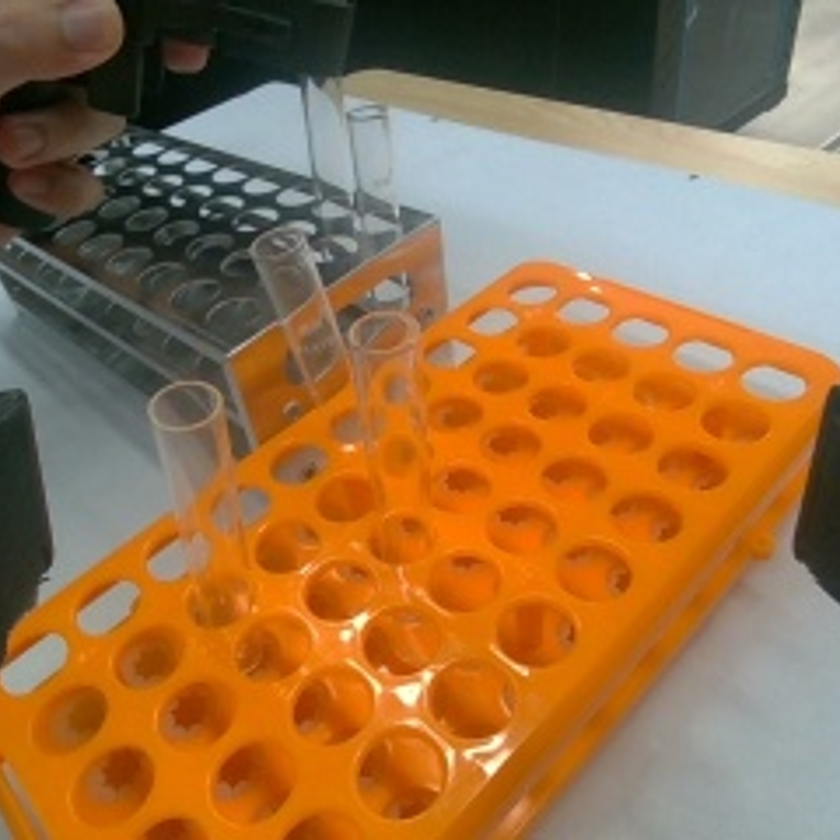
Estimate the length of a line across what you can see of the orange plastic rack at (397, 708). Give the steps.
True size ≈ 12.5 cm
Opposite edges: (301, 424), (558, 786)
Size in the image = √((558 − 301)² + (786 − 424)²) = 444 px
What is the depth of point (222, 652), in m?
0.186
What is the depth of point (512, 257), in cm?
38.7
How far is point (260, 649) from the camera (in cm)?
19.1
